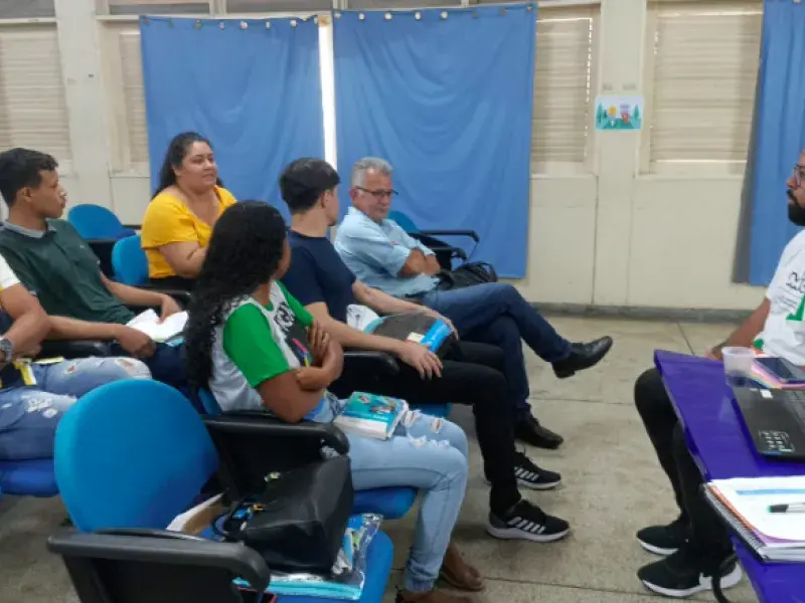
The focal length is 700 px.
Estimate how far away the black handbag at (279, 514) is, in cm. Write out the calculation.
Edges: (223, 521), (348, 521)
Physical size ~ 22.1 cm
Size in the image = 348 - 223 = 125 px
Depth = focal length * physical size / size in the image = 700 * 22.1 / 125 = 123.8 cm
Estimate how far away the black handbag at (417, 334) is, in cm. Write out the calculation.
Edges: (381, 317), (453, 342)
Physical size ~ 24.7 cm
Size in the image = sqrt((453 - 381)**2 + (342 - 317)**2) = 76 px
Depth = focal length * physical size / size in the image = 700 * 24.7 / 76 = 227.5 cm
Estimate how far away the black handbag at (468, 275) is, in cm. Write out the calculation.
Edges: (439, 279), (494, 270)
Physical size ~ 26.9 cm
Size in the image = sqrt((494 - 439)**2 + (279 - 270)**2) = 56 px
Depth = focal length * physical size / size in the image = 700 * 26.9 / 56 = 336.2 cm
